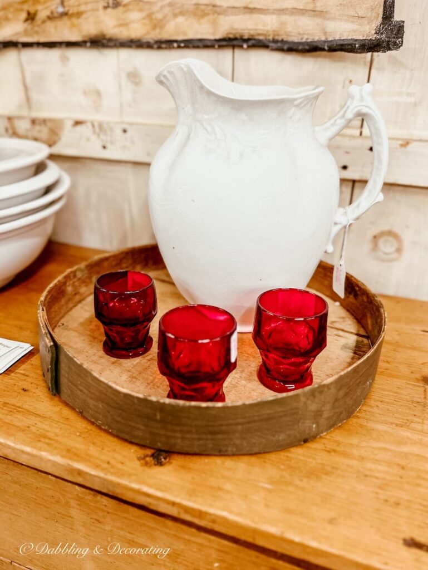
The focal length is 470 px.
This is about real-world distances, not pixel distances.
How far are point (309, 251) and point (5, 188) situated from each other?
0.44m

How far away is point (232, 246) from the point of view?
0.55 m

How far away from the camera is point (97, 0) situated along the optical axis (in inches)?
31.1

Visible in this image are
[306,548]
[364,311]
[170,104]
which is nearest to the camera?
[306,548]

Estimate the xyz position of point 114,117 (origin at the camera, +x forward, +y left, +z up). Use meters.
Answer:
(0.87, 0.18, 0.31)

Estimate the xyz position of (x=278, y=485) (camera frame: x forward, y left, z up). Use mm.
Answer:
(427, -58, -180)

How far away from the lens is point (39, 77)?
2.94 feet

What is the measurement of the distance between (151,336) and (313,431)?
0.86 feet

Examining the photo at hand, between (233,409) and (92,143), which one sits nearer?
(233,409)

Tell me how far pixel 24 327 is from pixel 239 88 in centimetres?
46

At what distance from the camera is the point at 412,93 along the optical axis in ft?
2.27

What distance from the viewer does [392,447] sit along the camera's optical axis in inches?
18.7

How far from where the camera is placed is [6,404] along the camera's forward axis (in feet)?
1.73

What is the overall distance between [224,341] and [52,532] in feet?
0.92

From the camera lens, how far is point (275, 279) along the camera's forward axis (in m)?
0.58

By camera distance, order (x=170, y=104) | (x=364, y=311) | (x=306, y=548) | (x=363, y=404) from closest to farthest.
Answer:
1. (x=306, y=548)
2. (x=363, y=404)
3. (x=364, y=311)
4. (x=170, y=104)

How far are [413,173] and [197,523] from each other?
1.90 feet

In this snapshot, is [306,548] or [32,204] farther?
[32,204]

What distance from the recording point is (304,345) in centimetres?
52

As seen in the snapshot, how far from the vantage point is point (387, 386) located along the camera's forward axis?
569 mm

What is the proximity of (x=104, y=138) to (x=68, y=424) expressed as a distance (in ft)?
1.86

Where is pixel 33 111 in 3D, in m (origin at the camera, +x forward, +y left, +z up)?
(0.93, 0.36, 0.34)

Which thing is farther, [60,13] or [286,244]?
[60,13]
